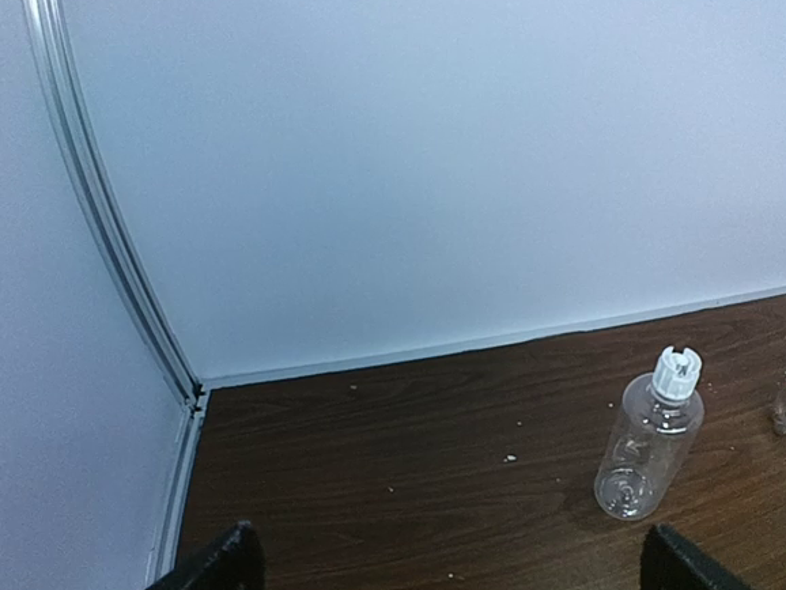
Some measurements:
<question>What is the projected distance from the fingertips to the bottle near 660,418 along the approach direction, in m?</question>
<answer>0.190 m</answer>
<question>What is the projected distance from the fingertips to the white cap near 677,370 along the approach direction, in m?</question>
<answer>0.194 m</answer>
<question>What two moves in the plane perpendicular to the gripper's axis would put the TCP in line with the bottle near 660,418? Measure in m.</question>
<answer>right: 0.155 m / down: 0.107 m</answer>
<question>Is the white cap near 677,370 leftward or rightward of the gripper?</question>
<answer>right</answer>
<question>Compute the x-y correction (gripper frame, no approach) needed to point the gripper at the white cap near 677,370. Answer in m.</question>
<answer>right: 0.161 m / down: 0.068 m</answer>
